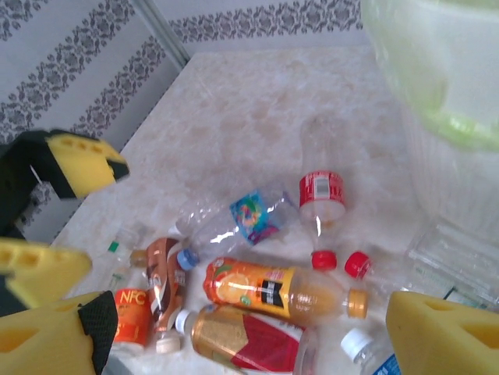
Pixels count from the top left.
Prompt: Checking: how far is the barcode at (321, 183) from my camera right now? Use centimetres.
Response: 40.8 centimetres

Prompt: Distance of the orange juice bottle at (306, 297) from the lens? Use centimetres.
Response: 34.8 centimetres

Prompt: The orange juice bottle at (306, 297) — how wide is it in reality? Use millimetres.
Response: 57 millimetres

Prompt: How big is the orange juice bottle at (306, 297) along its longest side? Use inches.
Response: 7.8 inches

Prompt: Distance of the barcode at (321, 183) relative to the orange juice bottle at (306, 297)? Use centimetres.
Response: 14.7 centimetres

